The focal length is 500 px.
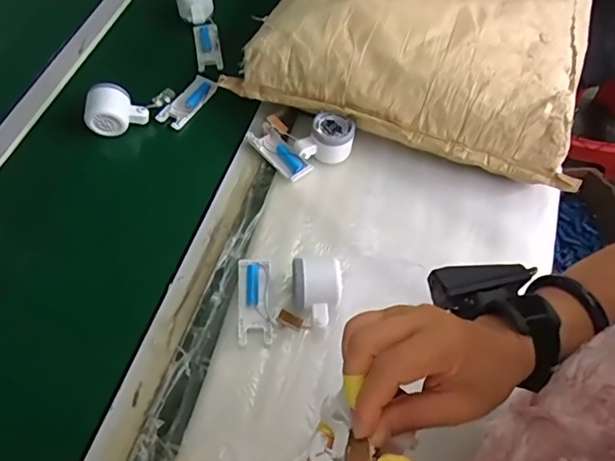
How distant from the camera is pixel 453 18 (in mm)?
650

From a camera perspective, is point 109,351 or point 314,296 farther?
point 109,351

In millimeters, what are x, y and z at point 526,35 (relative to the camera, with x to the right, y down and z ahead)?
(296, -263, 670)

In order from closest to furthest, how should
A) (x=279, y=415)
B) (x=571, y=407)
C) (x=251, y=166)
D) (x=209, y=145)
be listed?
(x=571, y=407) → (x=279, y=415) → (x=251, y=166) → (x=209, y=145)

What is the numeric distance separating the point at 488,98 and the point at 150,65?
0.524 m

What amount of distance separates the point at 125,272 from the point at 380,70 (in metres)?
0.537

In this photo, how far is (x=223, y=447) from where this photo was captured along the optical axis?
0.514m

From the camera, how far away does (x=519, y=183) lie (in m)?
0.674

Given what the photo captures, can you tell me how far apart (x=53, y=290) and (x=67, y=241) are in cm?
8.6

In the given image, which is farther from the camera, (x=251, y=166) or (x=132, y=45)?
(x=132, y=45)

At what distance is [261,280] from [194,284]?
0.272ft

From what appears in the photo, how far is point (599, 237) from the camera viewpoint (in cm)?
132.8

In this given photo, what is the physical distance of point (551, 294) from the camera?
1.176ft

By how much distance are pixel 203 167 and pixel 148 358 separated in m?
0.347

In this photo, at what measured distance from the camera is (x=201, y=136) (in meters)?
0.775

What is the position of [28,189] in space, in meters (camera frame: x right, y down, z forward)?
(-0.435, -0.064, 0.773)

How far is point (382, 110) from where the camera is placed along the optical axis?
64.9 cm

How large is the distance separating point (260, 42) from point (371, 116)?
0.177 metres

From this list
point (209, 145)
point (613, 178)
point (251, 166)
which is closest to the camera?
point (251, 166)

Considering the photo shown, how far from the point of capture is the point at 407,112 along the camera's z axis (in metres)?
0.645

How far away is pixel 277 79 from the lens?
0.671 m

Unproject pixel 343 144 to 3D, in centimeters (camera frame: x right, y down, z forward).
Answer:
(4.8, -11.6, 66.8)

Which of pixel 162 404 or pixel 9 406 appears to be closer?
pixel 162 404
